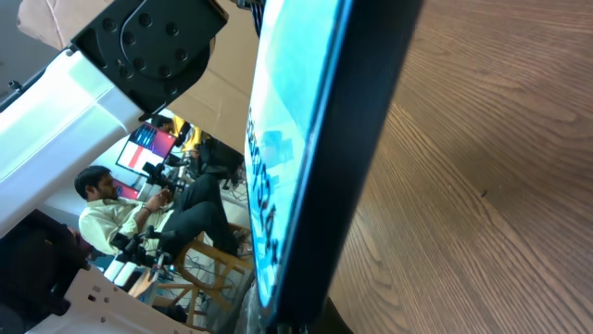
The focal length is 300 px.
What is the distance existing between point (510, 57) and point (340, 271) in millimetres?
403

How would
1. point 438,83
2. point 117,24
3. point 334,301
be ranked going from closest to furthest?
point 117,24, point 334,301, point 438,83

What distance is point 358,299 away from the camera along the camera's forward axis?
0.437 m

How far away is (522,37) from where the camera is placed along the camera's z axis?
0.419 m

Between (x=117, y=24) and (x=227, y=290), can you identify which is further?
(x=227, y=290)

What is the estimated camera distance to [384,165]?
527 millimetres

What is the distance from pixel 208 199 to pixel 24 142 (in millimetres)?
1847

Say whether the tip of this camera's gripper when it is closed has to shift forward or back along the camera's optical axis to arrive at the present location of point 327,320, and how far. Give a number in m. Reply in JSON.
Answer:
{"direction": "back", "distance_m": 0.034}

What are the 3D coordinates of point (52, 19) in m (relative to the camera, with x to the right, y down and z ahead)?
(-0.514, -0.311, 0.634)

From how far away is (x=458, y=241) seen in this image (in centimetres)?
35.5

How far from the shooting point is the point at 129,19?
16.3 cm

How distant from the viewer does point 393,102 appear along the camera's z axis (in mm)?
595

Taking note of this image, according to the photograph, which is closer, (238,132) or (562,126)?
(562,126)

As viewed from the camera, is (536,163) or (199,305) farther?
(199,305)

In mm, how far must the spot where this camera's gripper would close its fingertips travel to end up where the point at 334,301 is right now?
422

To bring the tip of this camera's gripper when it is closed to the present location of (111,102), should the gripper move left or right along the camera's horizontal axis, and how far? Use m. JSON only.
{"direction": "left", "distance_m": 0.114}

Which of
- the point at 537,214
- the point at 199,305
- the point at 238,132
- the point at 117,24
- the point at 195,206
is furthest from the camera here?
the point at 199,305

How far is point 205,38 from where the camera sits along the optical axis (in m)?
0.171

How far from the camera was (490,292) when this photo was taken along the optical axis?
11.92 inches

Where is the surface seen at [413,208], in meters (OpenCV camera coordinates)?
(0.172, 0.061, 0.432)

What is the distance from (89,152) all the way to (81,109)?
30mm

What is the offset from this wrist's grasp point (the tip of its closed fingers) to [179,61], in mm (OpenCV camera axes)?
(-67, -95, 80)

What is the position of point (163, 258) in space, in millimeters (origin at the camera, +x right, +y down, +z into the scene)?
(-741, 526, 1699)

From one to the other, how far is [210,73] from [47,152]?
593 millimetres

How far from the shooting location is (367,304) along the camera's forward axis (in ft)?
1.374

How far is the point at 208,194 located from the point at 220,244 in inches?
13.58

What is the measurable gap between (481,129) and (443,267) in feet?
0.626
